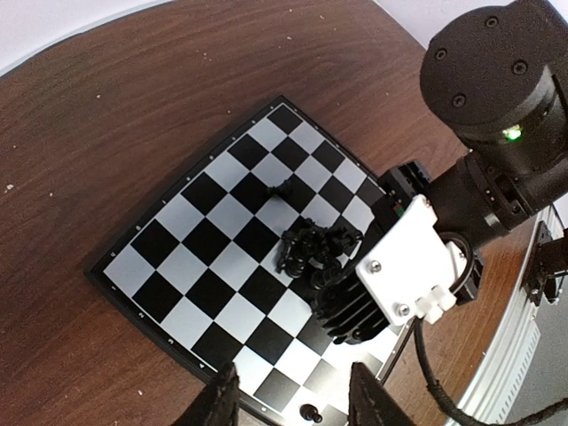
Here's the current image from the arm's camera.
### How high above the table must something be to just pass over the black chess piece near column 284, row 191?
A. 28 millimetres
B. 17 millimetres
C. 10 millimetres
A

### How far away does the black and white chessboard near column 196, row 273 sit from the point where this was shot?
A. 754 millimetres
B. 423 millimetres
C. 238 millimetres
C

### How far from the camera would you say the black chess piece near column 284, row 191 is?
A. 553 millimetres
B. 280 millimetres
B

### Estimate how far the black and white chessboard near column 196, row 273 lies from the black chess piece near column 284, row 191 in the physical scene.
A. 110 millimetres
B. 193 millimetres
A

